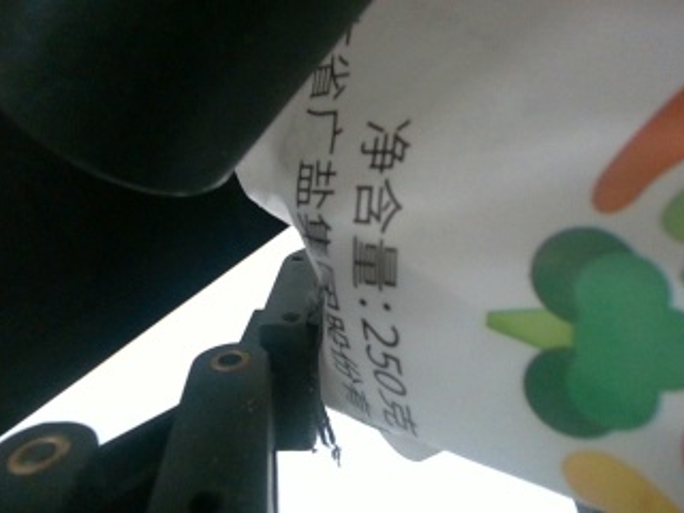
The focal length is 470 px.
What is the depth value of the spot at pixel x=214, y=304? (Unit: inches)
16.7
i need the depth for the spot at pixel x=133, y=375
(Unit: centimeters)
35.5
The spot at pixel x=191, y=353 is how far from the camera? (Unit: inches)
14.2
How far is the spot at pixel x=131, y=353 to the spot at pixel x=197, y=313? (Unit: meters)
0.062
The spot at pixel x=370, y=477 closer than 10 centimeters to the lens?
no
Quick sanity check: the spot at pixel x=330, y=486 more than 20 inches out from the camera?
no
